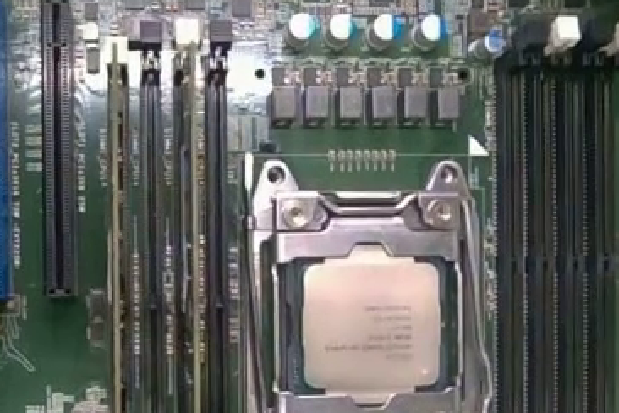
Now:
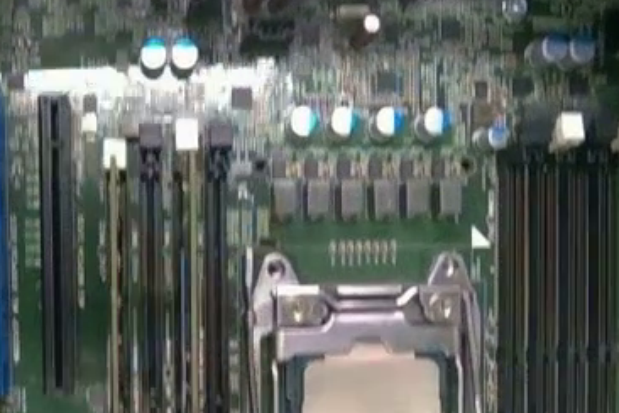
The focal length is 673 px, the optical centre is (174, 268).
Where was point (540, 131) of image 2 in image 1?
[536, 33]
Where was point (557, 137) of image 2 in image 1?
[553, 40]
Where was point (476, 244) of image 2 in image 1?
[473, 153]
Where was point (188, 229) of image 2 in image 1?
[189, 126]
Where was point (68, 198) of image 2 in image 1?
[69, 100]
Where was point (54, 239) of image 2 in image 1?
[56, 138]
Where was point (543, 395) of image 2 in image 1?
[543, 302]
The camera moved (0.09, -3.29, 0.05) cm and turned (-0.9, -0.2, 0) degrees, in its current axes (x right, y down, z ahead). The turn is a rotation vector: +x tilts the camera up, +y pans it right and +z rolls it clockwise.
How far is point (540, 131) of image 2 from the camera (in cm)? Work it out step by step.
Match in image 1: (536, 33)
Lens distortion: small
Without the rotation = (536, 33) rotated by (0.9, 0.2, 0) degrees = (541, 21)
Parallax in y = 21 - 131 = -110 px
Pixels from centre = 21 - 268 = -247 px
Depth = (focal length * move down - pixels from centre * move ahead) / parallax = (673 * (-3.29) - (-247) * 0.05) / (-110) = (-2214.17 - (-12.35)) / (-110) = -2201.82 / (-110) = 20.0 cm
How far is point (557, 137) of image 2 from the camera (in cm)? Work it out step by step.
Match in image 1: (553, 40)
Lens distortion: small
Without the rotation = (553, 40) rotated by (0.9, 0.2, 0) degrees = (558, 28)
Parallax in y = 28 - 137 = -109 px
Pixels from centre = 28 - 268 = -240 px
Depth = (focal length * move down - pixels from centre * move ahead) / parallax = (673 * (-3.29) - (-240) * 0.05) / (-109) = (-2214.17 - (-12)) / (-109) = -2202.17 / (-109) = 20.2 cm
